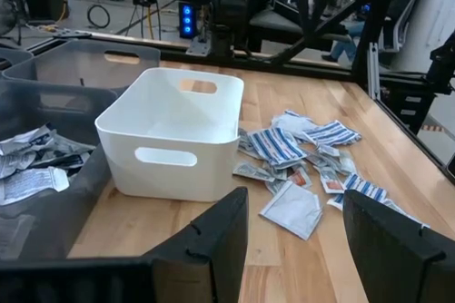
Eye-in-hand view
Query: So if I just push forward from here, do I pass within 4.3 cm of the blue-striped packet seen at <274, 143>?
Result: No
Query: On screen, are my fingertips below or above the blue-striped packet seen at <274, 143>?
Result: Below
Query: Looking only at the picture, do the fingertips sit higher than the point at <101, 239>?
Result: Yes
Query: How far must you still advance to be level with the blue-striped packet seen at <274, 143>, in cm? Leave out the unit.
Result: 30.4
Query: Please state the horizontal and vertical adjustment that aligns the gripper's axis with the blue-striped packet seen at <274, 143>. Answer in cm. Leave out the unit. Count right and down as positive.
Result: [-0.8, 8.1]
